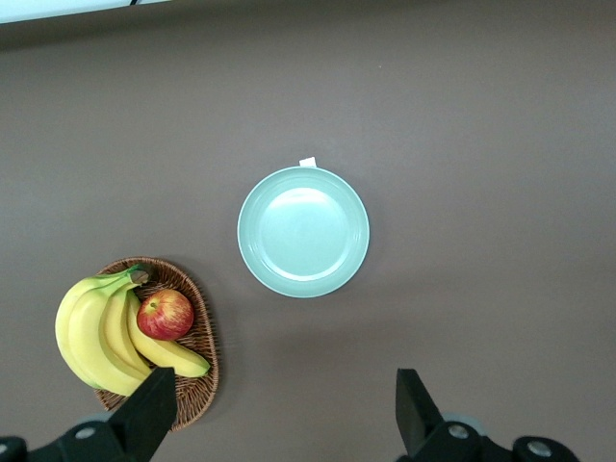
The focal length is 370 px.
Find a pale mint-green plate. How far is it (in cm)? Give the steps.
Pixel: (302, 223)
Edge pixels: (238, 231), (369, 231)
Apparent size = 369 - 238 = 131 px
Physical size ≈ 19.7 cm
Distance from the camera = focal length × physical size / apparent size = 370 × 19.7 / 131 = 55.6 cm
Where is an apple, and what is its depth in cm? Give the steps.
Pixel: (166, 315)
Edge pixels: (146, 335), (185, 297)
Apparent size = √((185 - 146)² + (335 - 297)²) = 54 px
Physical size ≈ 7.4 cm
Distance from the camera = focal length × physical size / apparent size = 370 × 7.4 / 54 = 50.7 cm
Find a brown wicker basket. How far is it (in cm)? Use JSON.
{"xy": [195, 394], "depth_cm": 59.1}
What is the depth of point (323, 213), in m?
0.57
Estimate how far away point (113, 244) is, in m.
0.60
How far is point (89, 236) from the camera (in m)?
0.60
